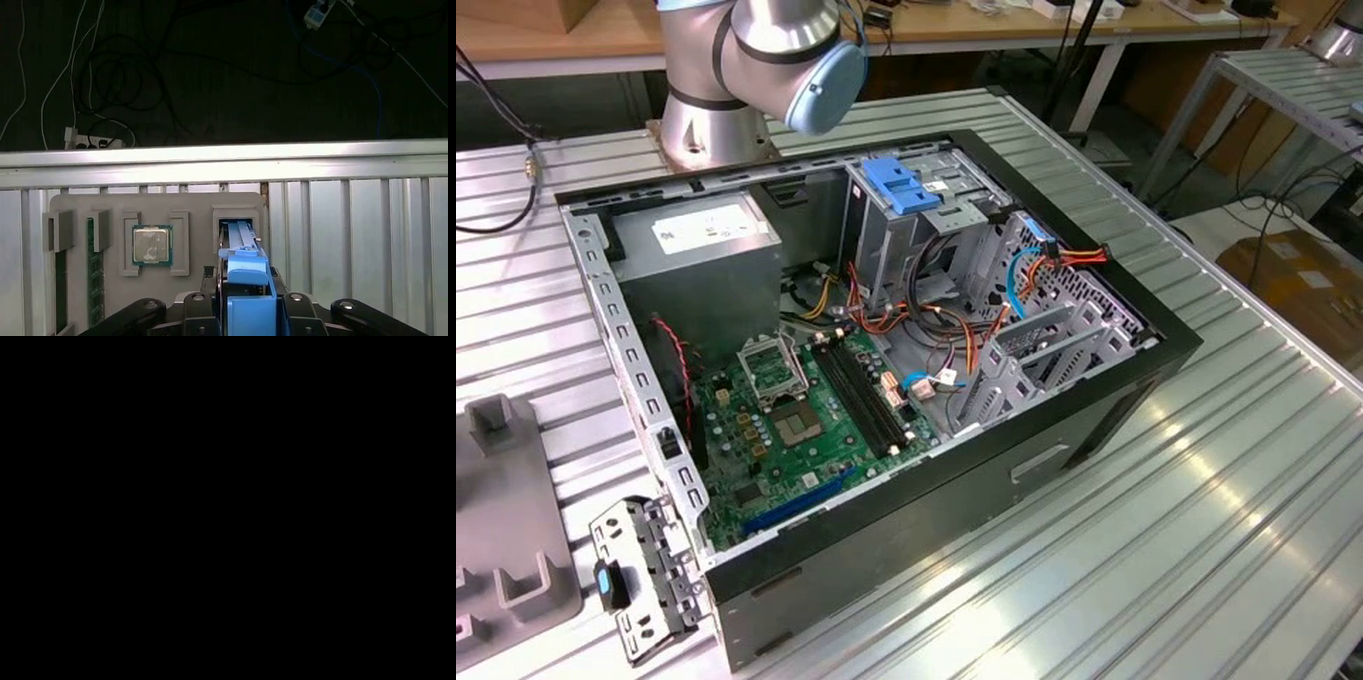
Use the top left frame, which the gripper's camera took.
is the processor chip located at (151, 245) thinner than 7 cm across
yes

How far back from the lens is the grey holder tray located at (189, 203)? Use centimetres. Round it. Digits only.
27

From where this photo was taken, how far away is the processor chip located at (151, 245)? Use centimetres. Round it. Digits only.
26

